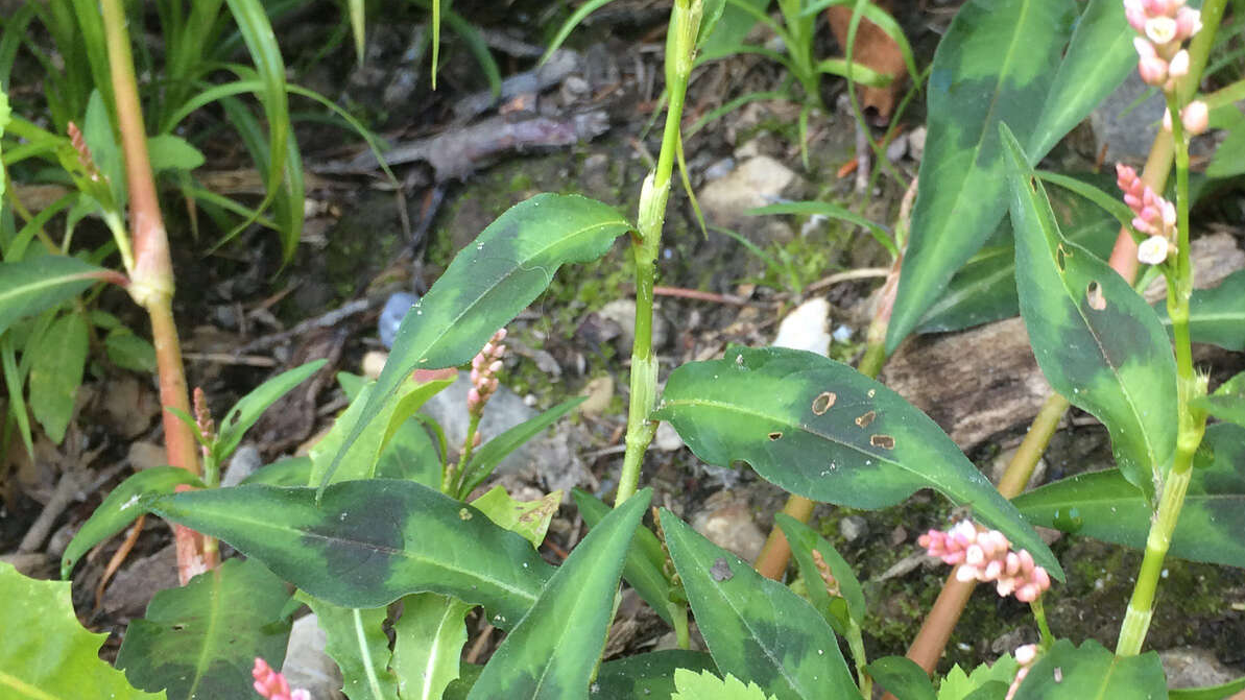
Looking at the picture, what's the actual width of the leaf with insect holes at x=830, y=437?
roughly 0.02 meters
